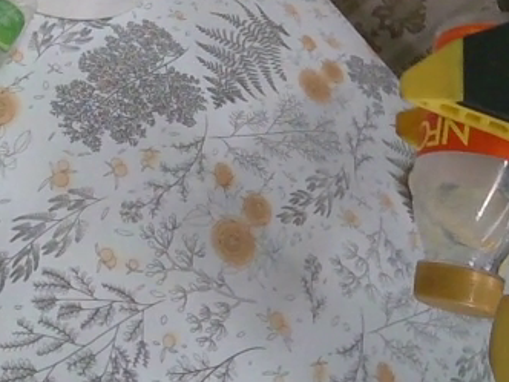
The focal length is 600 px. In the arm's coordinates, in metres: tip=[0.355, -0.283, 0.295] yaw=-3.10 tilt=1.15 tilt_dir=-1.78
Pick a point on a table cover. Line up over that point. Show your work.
Table cover: at (184, 252)
Going straight down, the gripper lands: below the image
Error right in the image ≈ 0.151 m
Error up in the image ≈ 0.149 m
Image right, in the arm's axes = (cos(yaw), sin(yaw)) = (cos(-3.10), sin(-3.10)) = (-0.999, -0.042)
Image up, in the arm's axes = (-sin(yaw), cos(yaw)) = (0.042, -0.999)
Move = error right × image right + error up × image up = 0.151 × (-0.999, -0.042) + 0.149 × (0.042, -0.999) = (-0.145, -0.155) m
Goal = tip + move = (0.355, -0.283) + (-0.145, -0.155) = (0.210, -0.438) m
Length of the move = √((-0.145)² + (-0.155)²) = 0.212 m
Lined up before moving (within 0.02 m)? 0.212 ≥ 0.02, so no
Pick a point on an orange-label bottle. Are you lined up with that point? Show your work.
Orange-label bottle: at (468, 204)
Going straight down, the gripper lands: below the image
Error right in the image ≈ 0.204 m
Error up in the image ≈ 0.109 m
Image right, in the arm's axes = (cos(yaw), sin(yaw)) = (cos(-3.10), sin(-3.10)) = (-0.999, -0.042)
Image up, in the arm's axes = (-sin(yaw), cos(yaw)) = (0.042, -0.999)
Move = error right × image right + error up × image up = 0.204 × (-0.999, -0.042) + 0.109 × (0.042, -0.999) = (-0.199, -0.117) m
Goal = tip + move = (0.355, -0.283) + (-0.199, -0.117) = (0.156, -0.400) m
Length of the move = √((-0.199)² + (-0.117)²) = 0.231 m
Lined up (within 0.02 m)? 0.231 ≥ 0.02, so no
